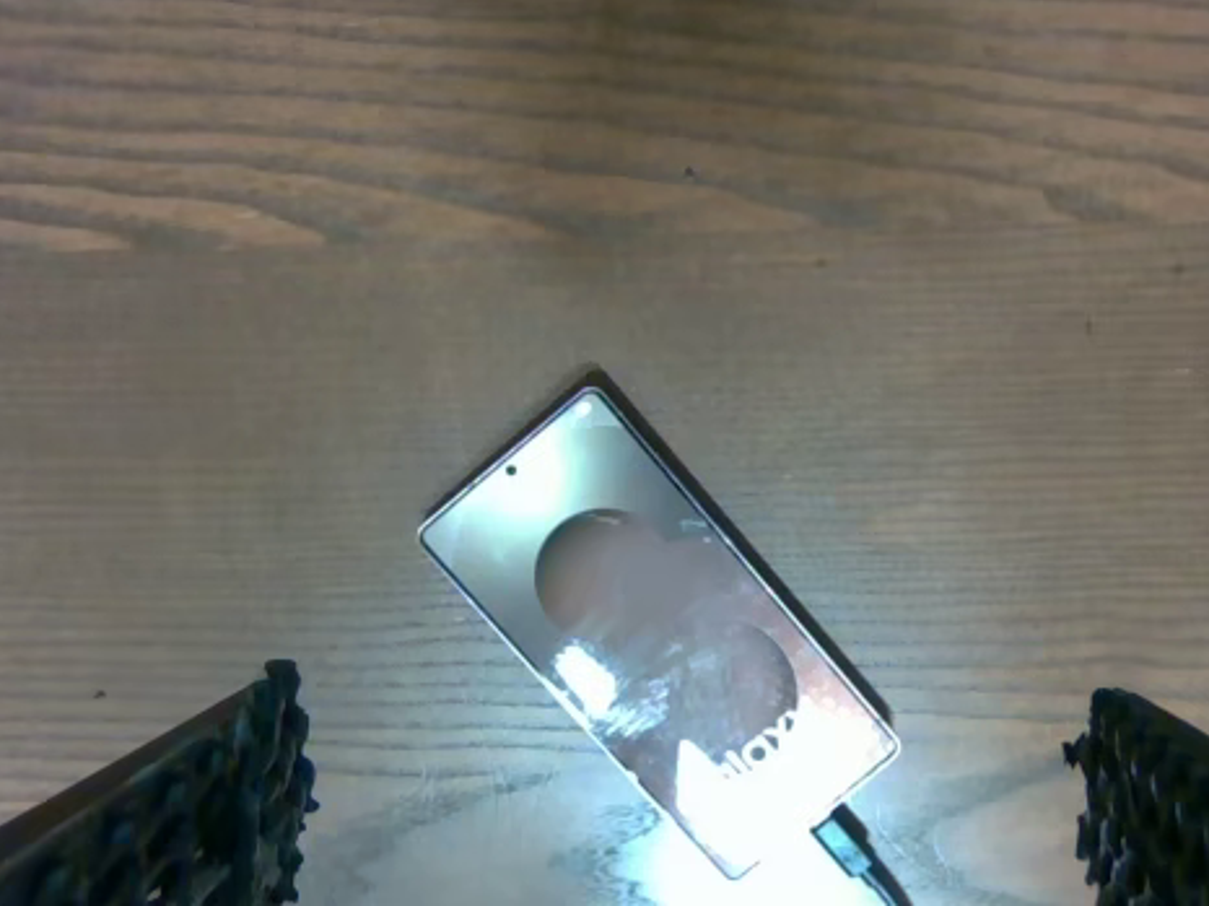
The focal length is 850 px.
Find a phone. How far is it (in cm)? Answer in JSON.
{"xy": [582, 543], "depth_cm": 27.3}
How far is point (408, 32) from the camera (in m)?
0.266
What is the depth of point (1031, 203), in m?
0.286
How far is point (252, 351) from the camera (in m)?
0.269
